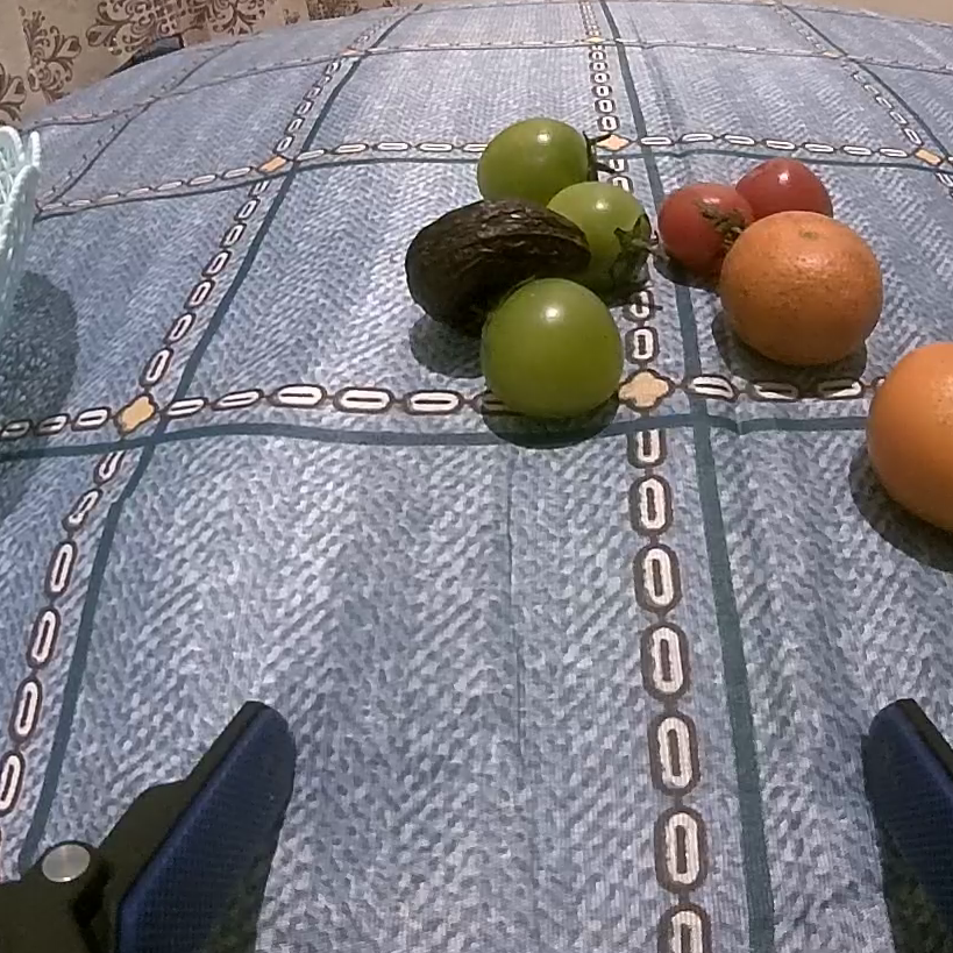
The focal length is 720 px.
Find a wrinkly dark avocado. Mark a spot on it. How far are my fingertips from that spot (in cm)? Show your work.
Where the fingertips would meet: pixel (573, 701), depth: about 13.1 cm
Wrinkly dark avocado: pixel (490, 257), depth: about 14.5 cm
Ahead = object depth - fingertip depth = 14.5 - 13.1 = 1.4 cm
Right of the fingertips: about -1.8 cm
Down from the fingertips: about -8.9 cm
Distance = sqrt(ahead^2 + right^2 + down^2) = sqrt(1.4^2 + (-1.8)^2 + (-8.9)^2) = 9.2 cm
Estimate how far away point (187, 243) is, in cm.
20.6
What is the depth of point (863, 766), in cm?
10.8
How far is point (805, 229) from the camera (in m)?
0.15
